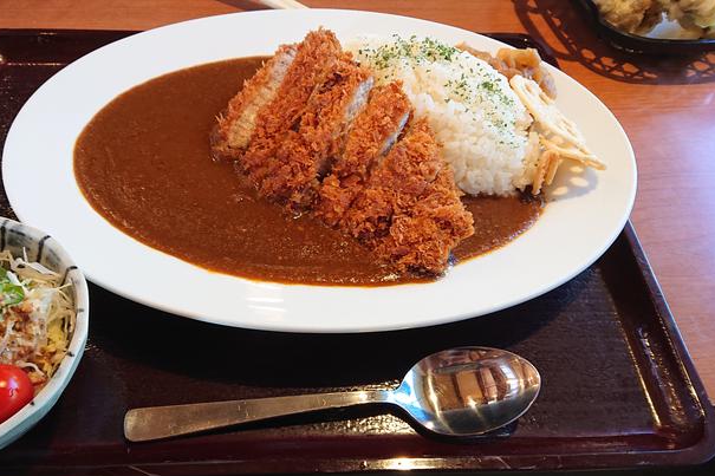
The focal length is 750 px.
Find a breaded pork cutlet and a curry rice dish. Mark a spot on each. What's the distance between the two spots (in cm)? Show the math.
Breaded pork cutlet: at (288, 102), depth ≈ 41.9 cm
Curry rice dish: at (333, 157), depth ≈ 40.6 cm
Gap across the image ≈ 4.1 cm
Depth gap = 41.9 - 40.6 = 1.3 cm
Distance = √(gap across the image² + depth gap²) = √(4.1² + 1.3²) = 4.3 cm
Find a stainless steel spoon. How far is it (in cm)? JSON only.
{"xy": [418, 393], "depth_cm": 32.3}
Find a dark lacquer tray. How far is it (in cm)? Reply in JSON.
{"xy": [197, 363], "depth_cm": 33.6}
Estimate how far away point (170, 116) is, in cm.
44.3
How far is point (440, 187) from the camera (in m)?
0.389
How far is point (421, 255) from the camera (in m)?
0.362
